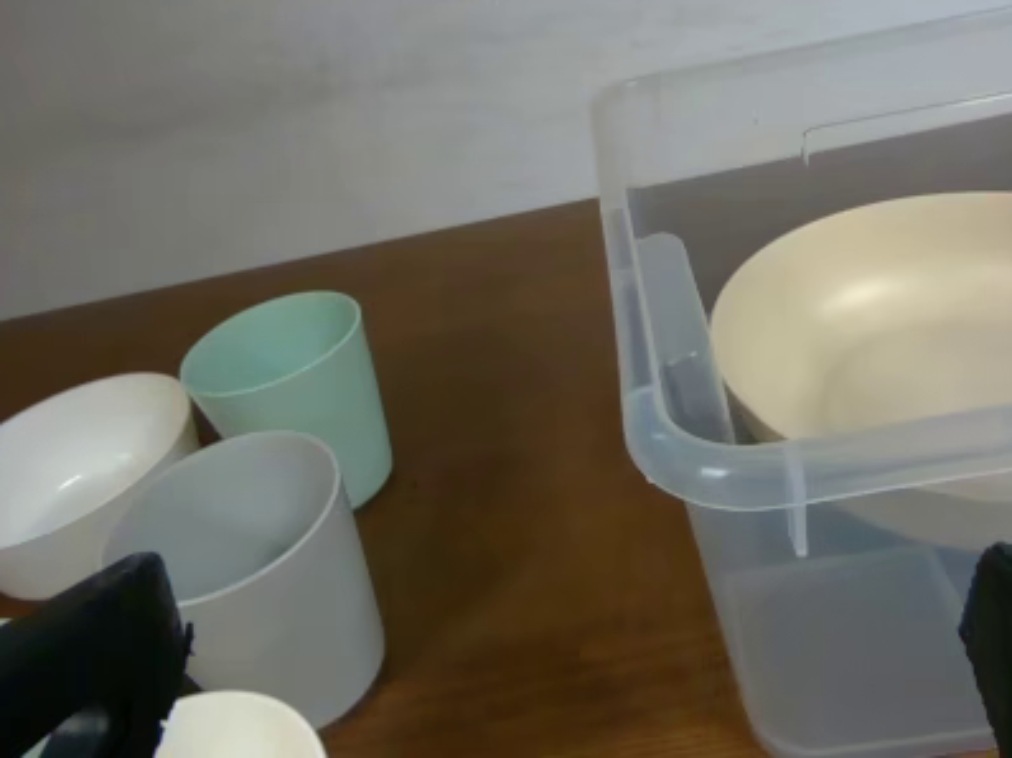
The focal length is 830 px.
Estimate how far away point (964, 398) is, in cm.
33.0
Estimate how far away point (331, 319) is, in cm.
36.8
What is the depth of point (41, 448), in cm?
40.7
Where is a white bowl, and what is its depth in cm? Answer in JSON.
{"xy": [24, 504], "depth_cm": 39.7}
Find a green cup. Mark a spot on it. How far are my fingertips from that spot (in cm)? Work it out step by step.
Where the fingertips would meet: at (575, 594), depth ~ 9.5 cm
Green cup: at (311, 398), depth ~ 32.6 cm
Forward = object depth - fingertip depth = 32.6 - 9.5 = 23.1 cm
Right of the fingertips ~ -10.7 cm
Down from the fingertips ~ 0.4 cm
Total distance = sqrt(forward**2 + right**2 + down**2) = sqrt(23.1**2 + (-10.7)**2 + 0.4**2) = 25.5 cm
